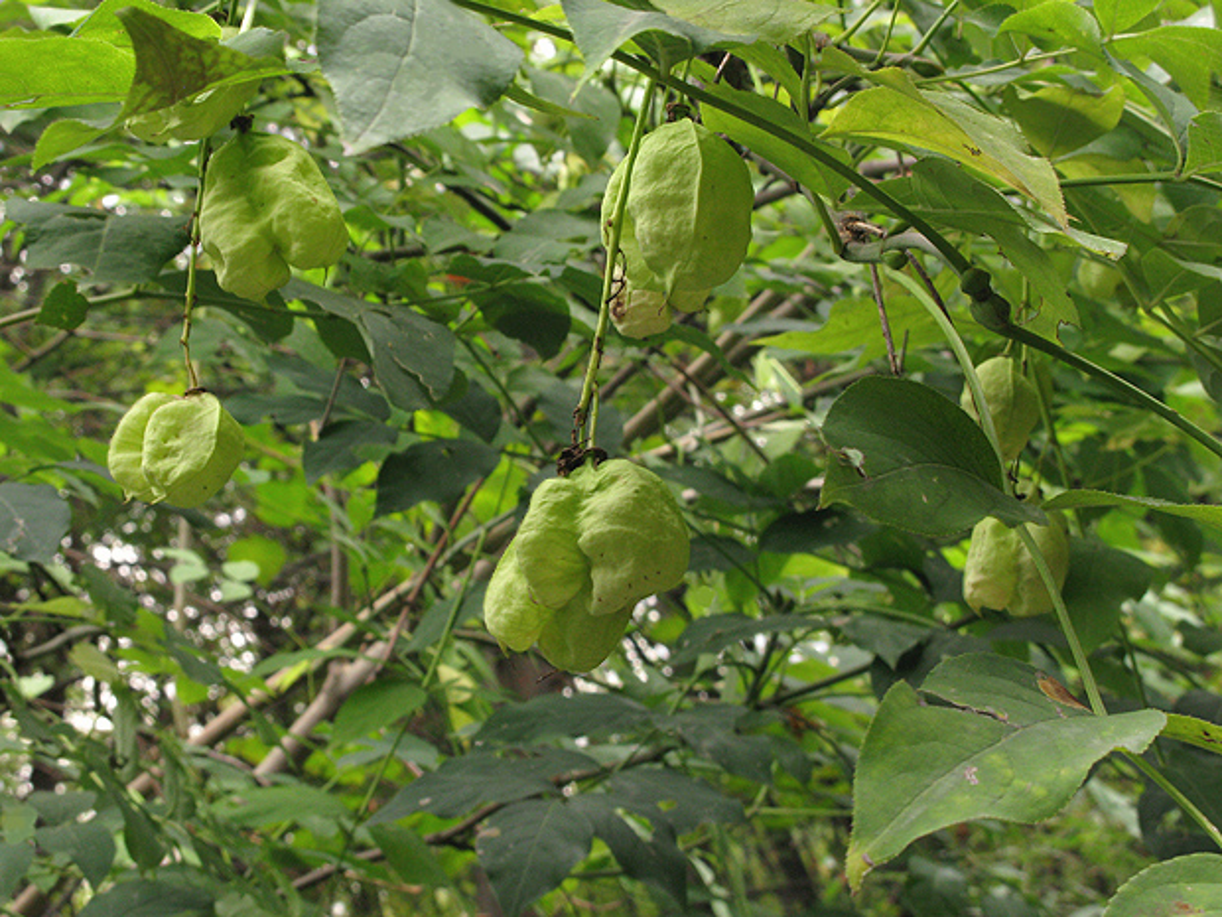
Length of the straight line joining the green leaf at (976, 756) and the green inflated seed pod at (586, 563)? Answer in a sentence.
The distance is about 8.4 cm.
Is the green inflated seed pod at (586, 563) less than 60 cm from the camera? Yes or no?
yes
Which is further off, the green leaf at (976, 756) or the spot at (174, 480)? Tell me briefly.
Looks like the spot at (174, 480).
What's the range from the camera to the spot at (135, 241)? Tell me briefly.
Estimated at 35.2 cm.
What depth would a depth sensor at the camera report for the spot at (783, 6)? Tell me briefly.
23.1 cm from the camera.
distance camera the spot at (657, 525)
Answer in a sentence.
Its depth is about 25.6 cm.
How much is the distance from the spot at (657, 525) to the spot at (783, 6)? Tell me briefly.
About 9.9 cm, straight-line.
